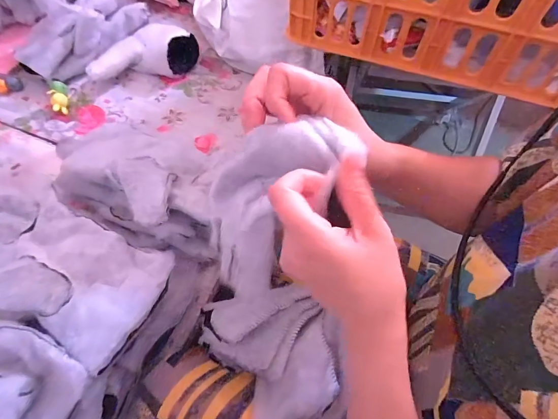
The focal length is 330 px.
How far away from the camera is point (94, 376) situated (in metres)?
0.293

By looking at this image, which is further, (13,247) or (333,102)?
(13,247)

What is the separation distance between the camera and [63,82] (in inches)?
24.46

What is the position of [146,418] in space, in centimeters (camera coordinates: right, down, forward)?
(-13.1, 20.6, 32.4)

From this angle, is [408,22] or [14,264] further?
[408,22]

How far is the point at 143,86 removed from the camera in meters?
0.638

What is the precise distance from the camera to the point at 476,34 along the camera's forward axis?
409 mm

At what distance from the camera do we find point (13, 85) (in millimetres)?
612

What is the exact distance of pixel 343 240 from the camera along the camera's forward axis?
0.201 metres

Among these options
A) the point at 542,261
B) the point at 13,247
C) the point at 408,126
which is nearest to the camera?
the point at 542,261

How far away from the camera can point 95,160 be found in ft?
1.330

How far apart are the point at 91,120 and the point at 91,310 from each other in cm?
40.2

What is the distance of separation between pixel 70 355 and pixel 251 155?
0.245 m

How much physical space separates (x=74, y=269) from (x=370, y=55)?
471mm

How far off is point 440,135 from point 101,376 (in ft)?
3.978

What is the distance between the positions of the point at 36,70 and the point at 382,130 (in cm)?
100.6

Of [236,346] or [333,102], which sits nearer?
[333,102]

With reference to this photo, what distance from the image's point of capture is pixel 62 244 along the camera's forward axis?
366 millimetres

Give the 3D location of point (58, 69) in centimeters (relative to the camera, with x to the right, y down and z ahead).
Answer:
(-41.0, -26.1, 61.3)

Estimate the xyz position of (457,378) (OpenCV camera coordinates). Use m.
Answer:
(0.132, 0.124, 0.243)

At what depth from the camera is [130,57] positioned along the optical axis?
0.625m

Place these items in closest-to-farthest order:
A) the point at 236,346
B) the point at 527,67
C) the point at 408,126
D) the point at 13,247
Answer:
the point at 236,346 < the point at 13,247 < the point at 527,67 < the point at 408,126

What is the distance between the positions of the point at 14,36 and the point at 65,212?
53.9cm
